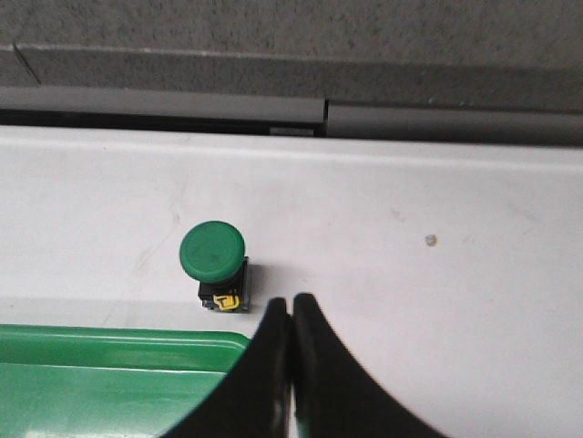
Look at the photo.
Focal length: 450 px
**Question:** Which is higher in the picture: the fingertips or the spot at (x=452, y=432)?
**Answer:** the fingertips

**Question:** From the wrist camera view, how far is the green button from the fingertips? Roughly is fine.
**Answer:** 0.15m

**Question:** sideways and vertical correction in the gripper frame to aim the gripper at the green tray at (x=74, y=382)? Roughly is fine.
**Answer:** left: 0.14m, down: 0.14m

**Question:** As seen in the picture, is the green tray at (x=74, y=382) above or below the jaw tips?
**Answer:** below

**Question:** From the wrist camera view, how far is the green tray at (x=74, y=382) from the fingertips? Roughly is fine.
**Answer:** 0.24m

